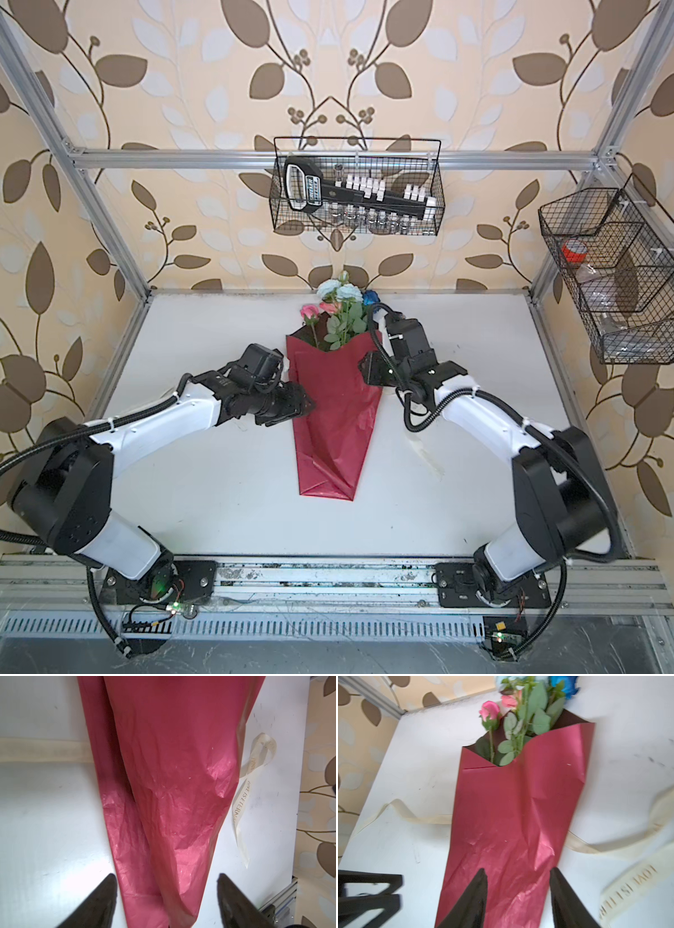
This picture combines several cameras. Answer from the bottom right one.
how far sideways is the cream printed ribbon seen at [662, 862] from the tool tip
(A) 18cm left (B) 18cm right
Answer: B
How far is the cream printed ribbon seen at [662, 862] in front of your fingers, counting only the gripper's forward direction?
(A) 4cm (B) 7cm
Answer: B
